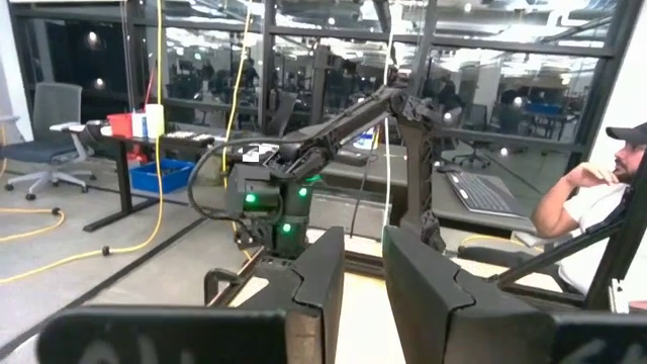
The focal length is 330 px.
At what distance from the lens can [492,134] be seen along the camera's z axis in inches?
132.18

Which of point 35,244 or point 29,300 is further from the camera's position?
point 35,244

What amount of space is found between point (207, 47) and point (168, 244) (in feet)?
7.21

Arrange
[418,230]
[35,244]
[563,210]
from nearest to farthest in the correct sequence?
[418,230] → [563,210] → [35,244]

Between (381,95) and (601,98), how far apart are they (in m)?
3.32

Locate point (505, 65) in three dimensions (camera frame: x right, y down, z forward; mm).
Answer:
(1749, -1172, 3167)

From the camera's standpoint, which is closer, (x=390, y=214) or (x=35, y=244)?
(x=390, y=214)

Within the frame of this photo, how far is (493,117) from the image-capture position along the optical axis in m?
3.32

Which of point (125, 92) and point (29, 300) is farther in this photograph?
point (125, 92)

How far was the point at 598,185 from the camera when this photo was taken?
111.7cm

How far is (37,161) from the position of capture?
113.80 inches

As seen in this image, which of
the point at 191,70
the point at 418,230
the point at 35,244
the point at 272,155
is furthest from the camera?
the point at 191,70

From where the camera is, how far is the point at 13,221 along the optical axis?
2.47m

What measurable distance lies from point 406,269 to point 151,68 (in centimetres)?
402.0

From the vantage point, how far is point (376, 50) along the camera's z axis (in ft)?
10.89

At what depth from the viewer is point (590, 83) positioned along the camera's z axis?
302.6 centimetres

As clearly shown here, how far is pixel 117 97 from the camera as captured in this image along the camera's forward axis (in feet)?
11.77

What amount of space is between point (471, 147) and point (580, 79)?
111.0 centimetres

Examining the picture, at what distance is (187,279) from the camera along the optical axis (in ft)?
6.56

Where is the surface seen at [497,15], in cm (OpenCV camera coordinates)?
(162.4, -160.9, 307.4)

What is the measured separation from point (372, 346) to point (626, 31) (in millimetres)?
3538

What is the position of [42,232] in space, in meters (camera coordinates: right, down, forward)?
(-2.074, 0.341, 2.369)

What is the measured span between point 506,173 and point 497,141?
1.167ft
